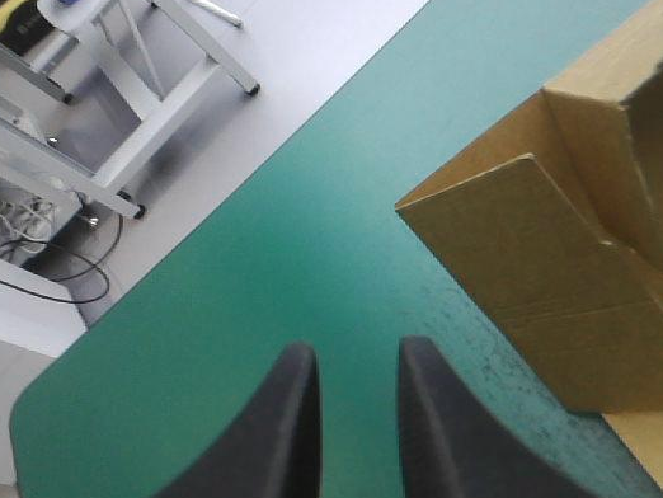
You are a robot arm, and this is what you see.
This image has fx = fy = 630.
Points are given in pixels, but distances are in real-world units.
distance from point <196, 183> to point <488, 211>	1.910 m.
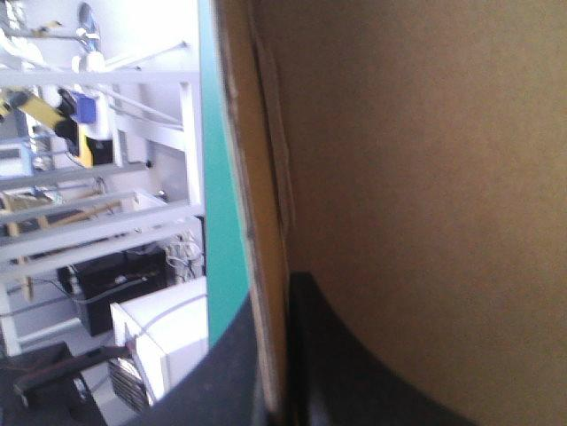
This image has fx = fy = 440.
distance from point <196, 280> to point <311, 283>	2.110 m.
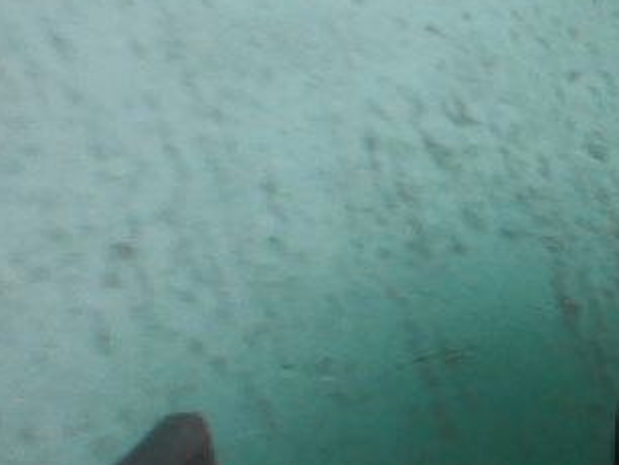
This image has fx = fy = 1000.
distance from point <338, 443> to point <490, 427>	0.044 m.
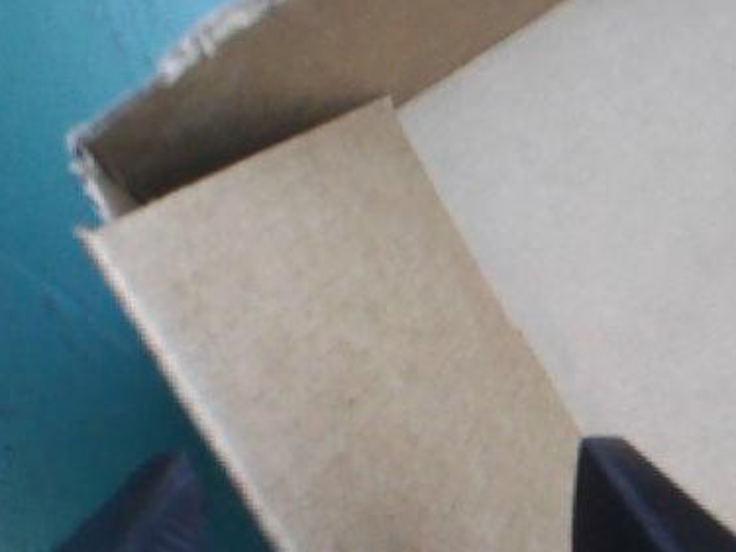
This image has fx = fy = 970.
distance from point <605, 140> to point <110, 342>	0.132 m.
